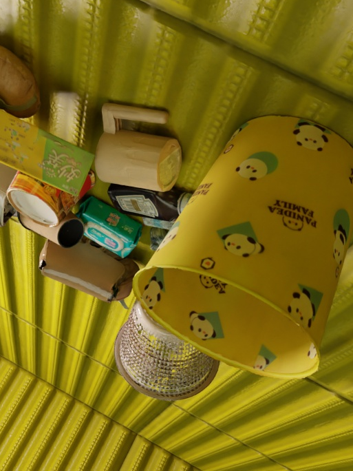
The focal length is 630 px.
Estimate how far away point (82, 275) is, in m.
1.239
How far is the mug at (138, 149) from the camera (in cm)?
92.2
